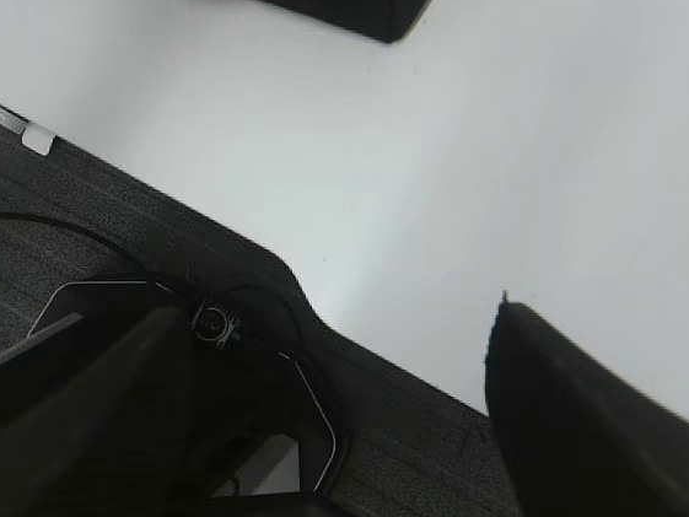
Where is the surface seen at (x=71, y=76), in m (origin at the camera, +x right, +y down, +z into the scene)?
(-0.187, -0.125, 0.411)

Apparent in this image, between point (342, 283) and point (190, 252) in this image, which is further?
point (190, 252)

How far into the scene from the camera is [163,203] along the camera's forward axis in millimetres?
1043

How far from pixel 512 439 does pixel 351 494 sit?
928 millimetres

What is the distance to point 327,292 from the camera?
376mm

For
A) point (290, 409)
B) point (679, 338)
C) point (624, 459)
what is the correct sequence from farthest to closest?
point (290, 409)
point (679, 338)
point (624, 459)

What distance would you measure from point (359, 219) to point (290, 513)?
0.584 feet

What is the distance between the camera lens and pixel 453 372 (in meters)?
0.363

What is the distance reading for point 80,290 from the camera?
97.0 cm

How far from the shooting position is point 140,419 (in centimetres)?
9.5

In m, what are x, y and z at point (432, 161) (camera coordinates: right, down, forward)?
(0.056, -0.062, 0.380)

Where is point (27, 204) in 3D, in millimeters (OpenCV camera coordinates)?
(-558, -96, 1067)

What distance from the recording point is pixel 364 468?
0.975 meters

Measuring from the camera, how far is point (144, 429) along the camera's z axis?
0.097 meters

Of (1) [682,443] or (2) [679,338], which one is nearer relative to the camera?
(1) [682,443]

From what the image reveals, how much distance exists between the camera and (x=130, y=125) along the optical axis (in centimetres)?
40.3

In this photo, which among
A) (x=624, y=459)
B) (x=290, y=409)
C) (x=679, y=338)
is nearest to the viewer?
(x=624, y=459)

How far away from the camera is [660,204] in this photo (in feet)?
1.192

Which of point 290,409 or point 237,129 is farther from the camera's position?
point 290,409

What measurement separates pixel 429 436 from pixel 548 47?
720 millimetres

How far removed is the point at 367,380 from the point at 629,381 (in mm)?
656

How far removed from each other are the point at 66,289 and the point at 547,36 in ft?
2.772

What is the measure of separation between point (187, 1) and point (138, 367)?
0.377 meters
